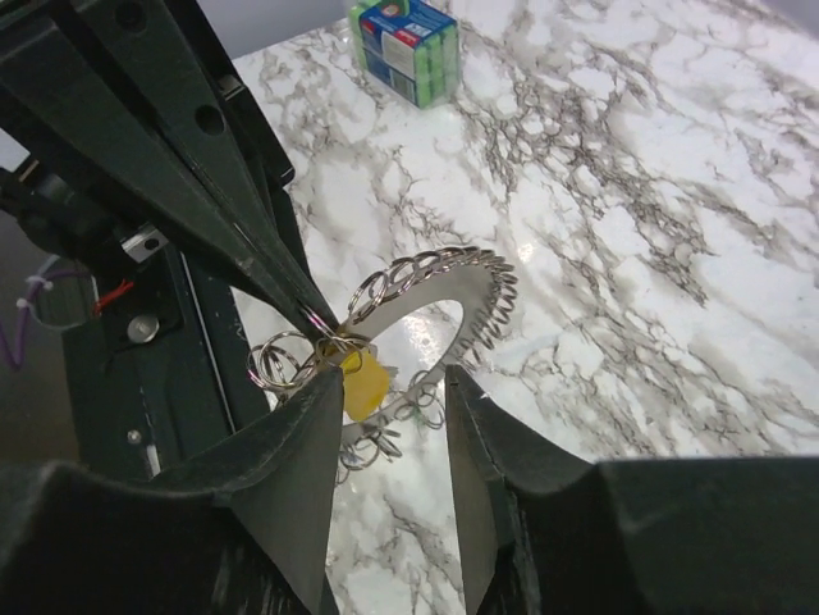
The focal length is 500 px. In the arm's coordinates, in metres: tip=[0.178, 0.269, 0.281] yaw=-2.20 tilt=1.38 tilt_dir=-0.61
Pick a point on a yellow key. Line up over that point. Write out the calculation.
Yellow key: pixel (365, 377)
Going straight down, the gripper lands at: (428, 506)
Gap right in the image ≈ -0.015 m
Gap up in the image ≈ 0.016 m
Image right, in the arm's axes = (cos(yaw), sin(yaw)) = (cos(-2.20), sin(-2.20)) = (-0.589, -0.808)
Image up, in the arm's axes = (-sin(yaw), cos(yaw)) = (0.808, -0.589)
Move = gap right · image right + gap up · image up = -0.015 · (-0.589, -0.808) + 0.016 · (0.808, -0.589) = (0.022, 0.003) m
Goal = tip + move = (0.178, 0.269) + (0.022, 0.003) = (0.200, 0.272) m
Length of the move = √(0.022² + 0.003²) = 0.022 m
Lined up before moving (within 0.02 m)? 0.022 ≥ 0.02, so no
